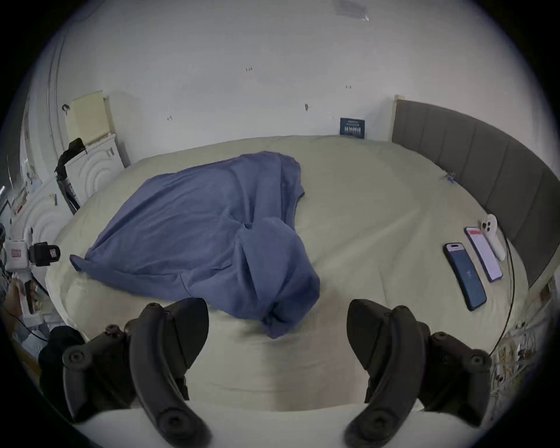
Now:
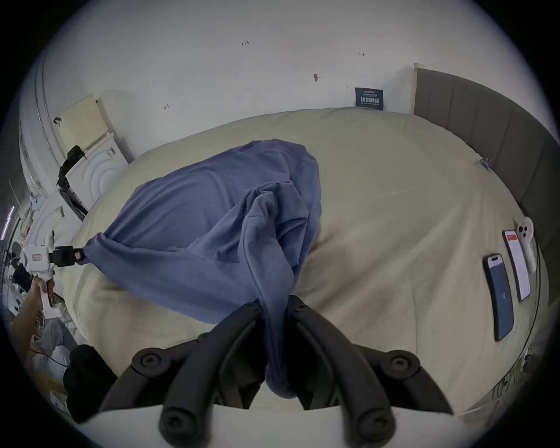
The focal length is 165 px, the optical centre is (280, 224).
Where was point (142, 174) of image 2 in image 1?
[141, 177]
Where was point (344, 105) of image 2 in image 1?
[329, 133]
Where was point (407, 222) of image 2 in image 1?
[371, 218]
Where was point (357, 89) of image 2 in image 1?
[342, 119]
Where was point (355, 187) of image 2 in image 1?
[330, 195]
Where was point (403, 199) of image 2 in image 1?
[369, 203]
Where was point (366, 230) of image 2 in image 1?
[338, 222]
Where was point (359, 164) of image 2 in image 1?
[335, 179]
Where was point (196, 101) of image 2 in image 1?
[197, 116]
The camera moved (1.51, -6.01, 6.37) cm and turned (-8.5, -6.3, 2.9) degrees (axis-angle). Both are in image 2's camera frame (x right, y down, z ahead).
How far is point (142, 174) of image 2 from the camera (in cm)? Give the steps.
Same point in image 1: (141, 177)
Lens distortion: too large to triangulate
Estimated depth: about 59.0 cm
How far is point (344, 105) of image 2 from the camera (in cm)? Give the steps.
Same point in image 1: (329, 133)
Lens distortion: too large to triangulate
Estimated depth: about 74.8 cm
